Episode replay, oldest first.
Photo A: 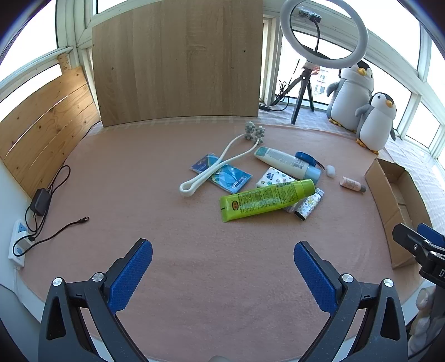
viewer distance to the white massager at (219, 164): 33 centimetres
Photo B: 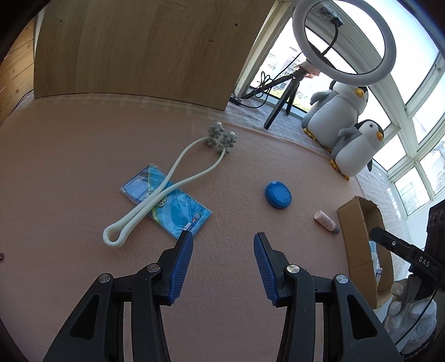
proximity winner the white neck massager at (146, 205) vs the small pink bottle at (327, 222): the white neck massager
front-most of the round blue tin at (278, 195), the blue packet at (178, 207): the blue packet
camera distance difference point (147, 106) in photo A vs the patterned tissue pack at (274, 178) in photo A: 18 centimetres
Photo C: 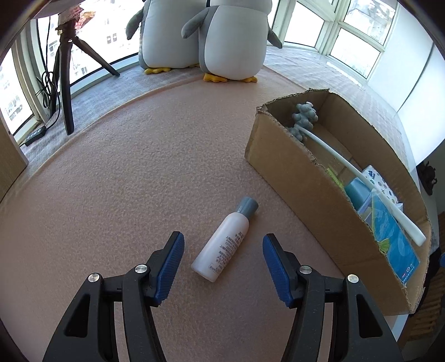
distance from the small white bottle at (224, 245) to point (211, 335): 8 centimetres
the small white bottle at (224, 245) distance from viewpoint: 12 centimetres
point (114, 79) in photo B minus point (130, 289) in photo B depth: 19 centimetres
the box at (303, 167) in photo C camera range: 11 centimetres
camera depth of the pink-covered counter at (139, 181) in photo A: 32 centimetres
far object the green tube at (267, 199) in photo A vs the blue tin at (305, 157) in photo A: the blue tin
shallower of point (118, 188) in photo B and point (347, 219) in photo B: point (118, 188) in photo B
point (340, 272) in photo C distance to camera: 13 centimetres
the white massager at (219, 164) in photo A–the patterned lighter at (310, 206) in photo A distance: 19 centimetres
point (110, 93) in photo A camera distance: 42 centimetres
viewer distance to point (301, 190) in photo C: 13 centimetres
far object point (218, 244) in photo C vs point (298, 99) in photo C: point (298, 99) in photo C
